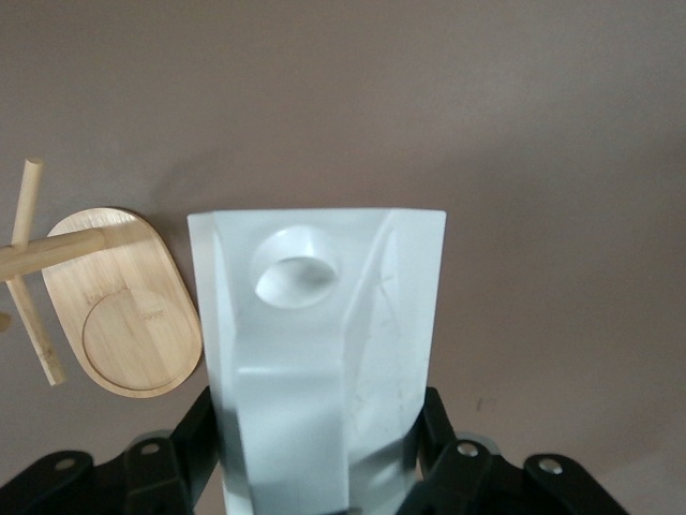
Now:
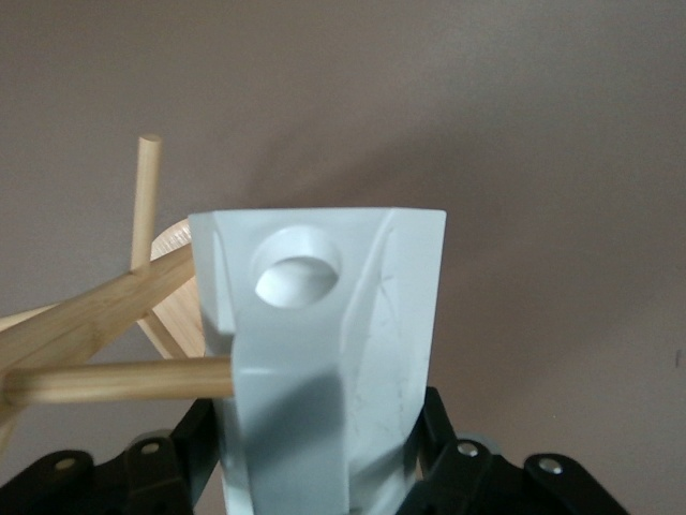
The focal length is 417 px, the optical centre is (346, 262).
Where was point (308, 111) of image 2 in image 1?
[210, 146]
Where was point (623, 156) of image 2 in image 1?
[458, 235]
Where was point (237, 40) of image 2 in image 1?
[163, 80]
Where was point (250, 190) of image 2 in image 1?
[151, 197]
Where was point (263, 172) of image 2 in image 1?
[164, 185]
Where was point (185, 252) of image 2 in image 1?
[81, 235]
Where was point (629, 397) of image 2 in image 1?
hidden
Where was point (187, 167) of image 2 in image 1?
[103, 169]
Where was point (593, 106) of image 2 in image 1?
[439, 192]
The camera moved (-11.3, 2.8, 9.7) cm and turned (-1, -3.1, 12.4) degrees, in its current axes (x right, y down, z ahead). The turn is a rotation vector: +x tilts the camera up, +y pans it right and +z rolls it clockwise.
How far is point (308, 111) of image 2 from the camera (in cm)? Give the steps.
In image 1: (210, 146)
Lens distortion: small
Corrected for the turn = (210, 146) rotated by (1, 3.1, -12.4) degrees = (212, 169)
Disparity in x = 212 - 308 = -96 px
Pixels from centre = 212 - 346 = -134 px
Depth = (focal length * move right - pixels from centre * move ahead) / disparity = (417 * (-11.3) - (-134) * 9.7) / (-96) = (-4712.1 - (-1299.8)) / (-96) = -3412.3 / (-96) = 35.5 cm
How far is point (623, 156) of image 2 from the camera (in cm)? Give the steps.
In image 1: (458, 235)
Lens distortion: small
Corrected for the turn = (458, 235) rotated by (1, 3.1, -12.4) degrees = (473, 201)
Disparity in x = 473 - 623 = -150 px
Pixels from centre = 473 - 346 = 127 px
Depth = (focal length * move right - pixels from centre * move ahead) / disparity = (417 * (-11.3) - 127 * 9.7) / (-150) = (-4712.1 - 1231.9) / (-150) = -5944 / (-150) = 39.6 cm
